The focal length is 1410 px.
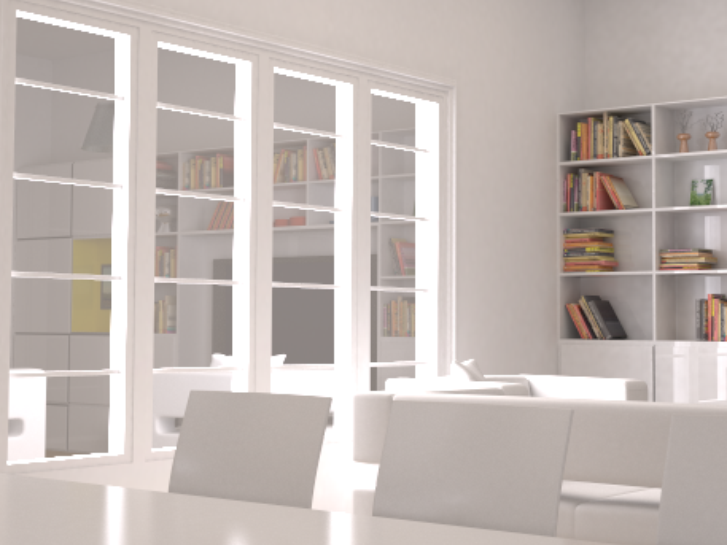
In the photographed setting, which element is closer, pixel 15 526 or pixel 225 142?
pixel 15 526

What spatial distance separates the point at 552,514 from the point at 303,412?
77 cm

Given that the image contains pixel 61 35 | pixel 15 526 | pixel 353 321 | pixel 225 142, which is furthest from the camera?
pixel 353 321

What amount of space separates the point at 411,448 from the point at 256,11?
402 centimetres

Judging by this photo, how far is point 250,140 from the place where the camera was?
6807mm

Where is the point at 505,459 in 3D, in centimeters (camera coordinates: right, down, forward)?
(31, 41, 311)

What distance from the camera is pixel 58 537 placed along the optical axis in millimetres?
2491

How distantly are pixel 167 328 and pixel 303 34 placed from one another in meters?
1.74

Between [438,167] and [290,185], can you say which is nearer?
[290,185]

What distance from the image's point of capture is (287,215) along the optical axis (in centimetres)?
708

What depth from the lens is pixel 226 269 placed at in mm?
6722

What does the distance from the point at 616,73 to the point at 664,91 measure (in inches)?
14.5

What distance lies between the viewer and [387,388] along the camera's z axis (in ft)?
22.8

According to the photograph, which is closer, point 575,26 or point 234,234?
point 234,234

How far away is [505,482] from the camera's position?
122 inches

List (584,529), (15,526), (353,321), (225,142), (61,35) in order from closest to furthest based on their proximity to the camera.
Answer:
(15,526) < (584,529) < (61,35) < (225,142) < (353,321)

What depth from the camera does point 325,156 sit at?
733 centimetres

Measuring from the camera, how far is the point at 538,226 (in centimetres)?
895

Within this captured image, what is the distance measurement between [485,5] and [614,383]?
2.64m

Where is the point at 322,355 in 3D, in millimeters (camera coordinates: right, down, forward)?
(-215, 426, 7285)

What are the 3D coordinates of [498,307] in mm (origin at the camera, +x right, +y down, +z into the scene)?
(814, 210, 8553)

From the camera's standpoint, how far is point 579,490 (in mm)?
5022

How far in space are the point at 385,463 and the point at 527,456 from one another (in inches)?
14.2
